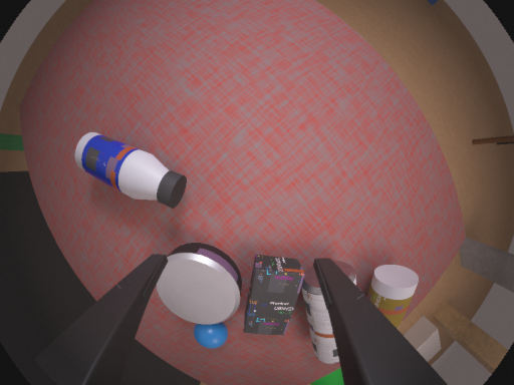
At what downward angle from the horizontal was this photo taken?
85 deg
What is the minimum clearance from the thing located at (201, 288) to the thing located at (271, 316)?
0.9 cm
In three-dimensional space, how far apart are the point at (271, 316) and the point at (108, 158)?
20.7 cm
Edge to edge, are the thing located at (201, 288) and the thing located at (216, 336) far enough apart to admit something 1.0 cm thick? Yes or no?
No
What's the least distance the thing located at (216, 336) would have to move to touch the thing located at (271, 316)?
2.3 cm
